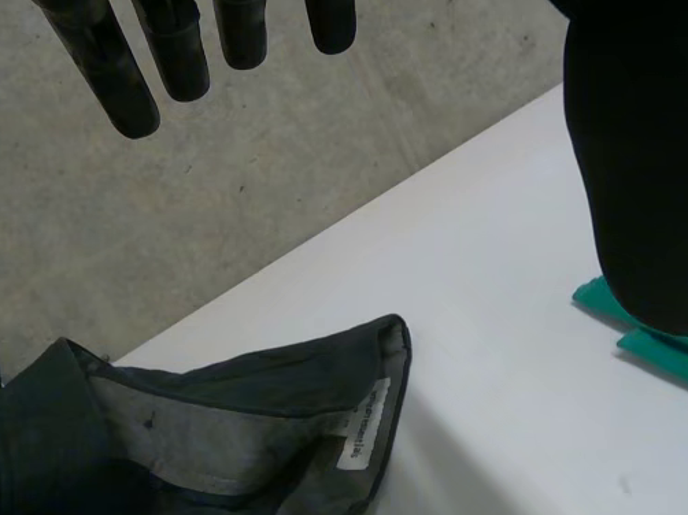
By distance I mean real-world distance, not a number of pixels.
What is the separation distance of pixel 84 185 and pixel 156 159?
85 mm

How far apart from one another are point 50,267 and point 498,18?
0.629m

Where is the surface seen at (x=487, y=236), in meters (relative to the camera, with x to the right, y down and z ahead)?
(0.118, -0.018, 0.442)

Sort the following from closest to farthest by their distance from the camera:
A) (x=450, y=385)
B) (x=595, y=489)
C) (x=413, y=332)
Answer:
1. (x=595, y=489)
2. (x=450, y=385)
3. (x=413, y=332)

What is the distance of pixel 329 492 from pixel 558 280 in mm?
194

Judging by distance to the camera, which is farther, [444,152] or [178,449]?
[444,152]

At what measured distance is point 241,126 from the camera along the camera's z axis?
0.636m

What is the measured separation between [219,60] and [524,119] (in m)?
0.374

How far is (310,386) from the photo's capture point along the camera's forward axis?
324mm

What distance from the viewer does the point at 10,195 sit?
588mm

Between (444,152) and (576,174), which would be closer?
(576,174)

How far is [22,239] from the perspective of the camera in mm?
602

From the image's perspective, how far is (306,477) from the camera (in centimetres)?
27.1

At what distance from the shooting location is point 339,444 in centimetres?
29.1

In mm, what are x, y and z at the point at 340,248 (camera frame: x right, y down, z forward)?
(-4, -10, 601)

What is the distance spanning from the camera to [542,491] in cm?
22.4

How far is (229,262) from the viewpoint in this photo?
67.3 cm

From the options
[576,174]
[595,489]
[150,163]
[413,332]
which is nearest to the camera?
[595,489]

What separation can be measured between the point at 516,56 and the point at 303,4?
28.9cm

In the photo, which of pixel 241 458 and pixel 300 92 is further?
pixel 300 92

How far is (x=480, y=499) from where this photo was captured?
0.235m

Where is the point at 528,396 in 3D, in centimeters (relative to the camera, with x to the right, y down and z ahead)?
(9.3, 7.1, 27.1)

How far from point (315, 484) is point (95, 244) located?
47.1 cm
